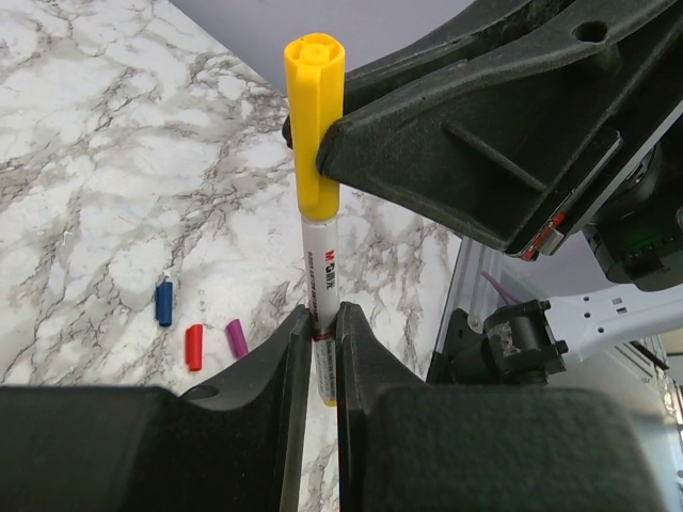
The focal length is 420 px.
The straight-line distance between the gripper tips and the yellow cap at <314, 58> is 3.5in.
